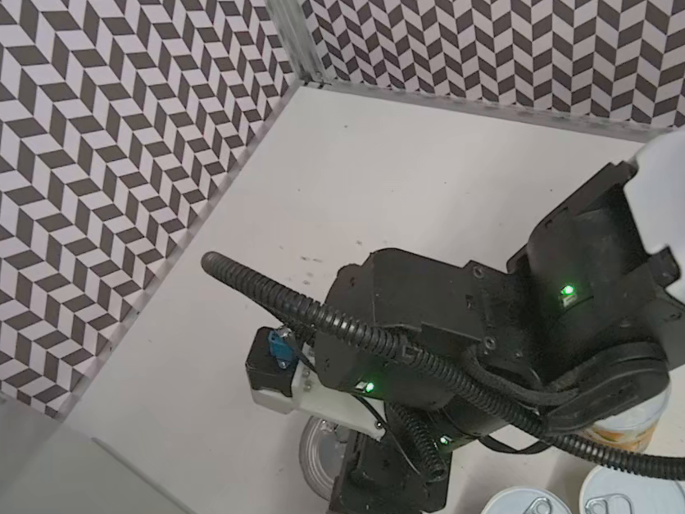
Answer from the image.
Given pixel (605,108) and pixel (248,454), return the one farther from the camera. Reply in plain English.
Pixel (605,108) is further.
Estimate depth: pixel (142,431). Reply in plain English.
I'd say 0.612 m.
Depth reading at pixel (480,235)? Reply in plain English.
Maybe 0.620 m.
Does pixel (577,2) appear closer to the camera than pixel (395,353) in this picture? True or false?
false
What is the depth value of pixel (115,388)? Reply in plain English.
0.661 m.
